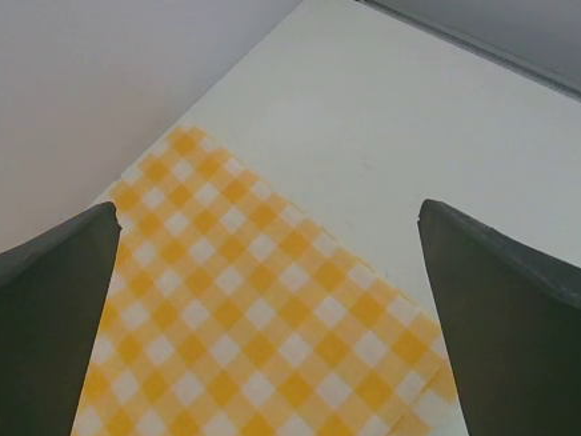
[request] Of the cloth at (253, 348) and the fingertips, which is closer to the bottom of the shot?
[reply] the cloth at (253, 348)
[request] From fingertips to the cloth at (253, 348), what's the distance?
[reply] 40.6 cm
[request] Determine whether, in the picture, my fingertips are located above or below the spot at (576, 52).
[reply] below
